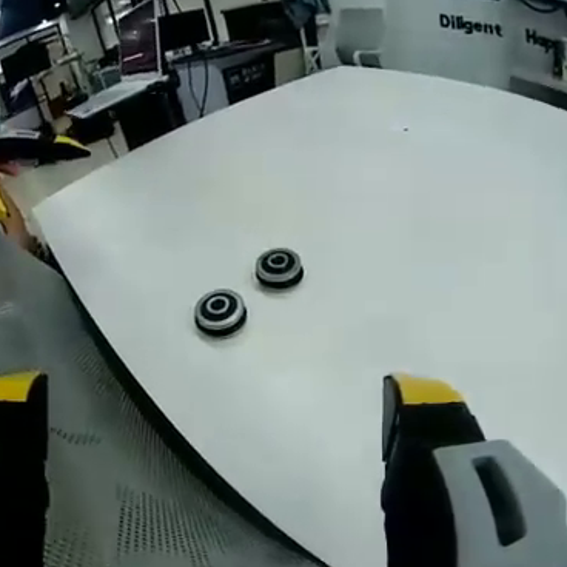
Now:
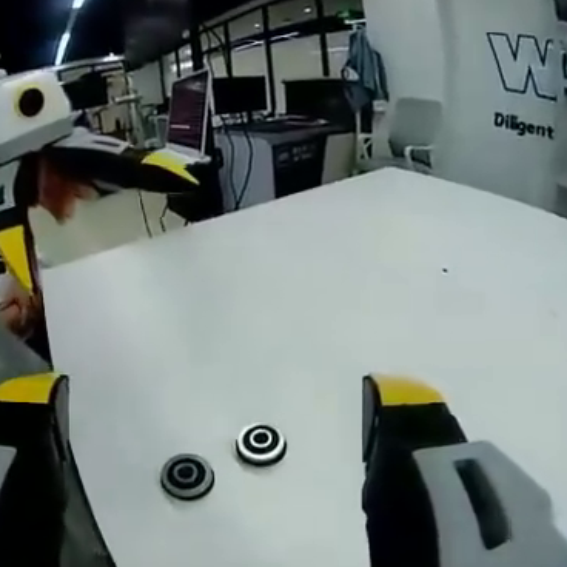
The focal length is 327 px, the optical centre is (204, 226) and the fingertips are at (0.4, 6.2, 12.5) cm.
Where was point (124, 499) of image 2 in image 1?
[163, 354]
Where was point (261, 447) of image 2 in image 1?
[279, 268]
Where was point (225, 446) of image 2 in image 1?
[244, 277]
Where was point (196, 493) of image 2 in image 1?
[230, 324]
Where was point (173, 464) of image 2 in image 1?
[204, 301]
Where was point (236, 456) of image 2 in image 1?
[257, 284]
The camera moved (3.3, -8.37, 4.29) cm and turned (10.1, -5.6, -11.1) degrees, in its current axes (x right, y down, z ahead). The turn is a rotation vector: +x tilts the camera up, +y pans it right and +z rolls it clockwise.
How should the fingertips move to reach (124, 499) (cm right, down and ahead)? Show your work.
In image 1: (163, 354)
Lens distortion: too large to triangulate
Depth by eye ≈ 19.8 cm
Right of the camera ≈ -6.8 cm
Down from the camera ≈ 23.2 cm
From the fingertips = (right, down, depth) - fingertips = (-6.8, 23.2, 19.8) - (0.4, 6.2, 12.5) = (-7.2, 17.0, 7.3) cm
Is that point where the fingertips would close? no
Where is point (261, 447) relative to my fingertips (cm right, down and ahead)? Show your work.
In image 1: (279, 268)
Lens distortion: too large to triangulate
Depth by eye ≈ 22.5 cm
Right of the camera ≈ 4.7 cm
Down from the camera ≈ 18.5 cm
From the fingertips = (right, down, depth) - fingertips = (4.7, 18.5, 22.5) - (0.4, 6.2, 12.5) = (4.3, 12.3, 10.0) cm
Is that point where the fingertips would close? no
